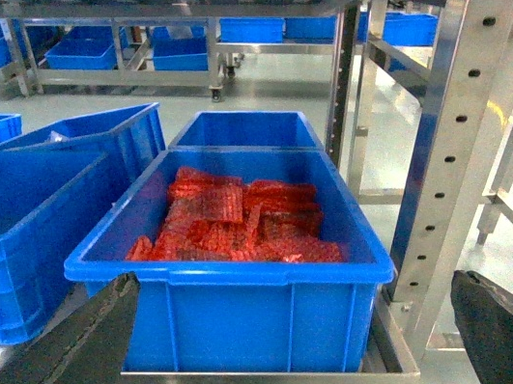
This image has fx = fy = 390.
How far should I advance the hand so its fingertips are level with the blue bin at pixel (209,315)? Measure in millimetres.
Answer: 228
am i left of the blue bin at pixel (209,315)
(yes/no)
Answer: No.
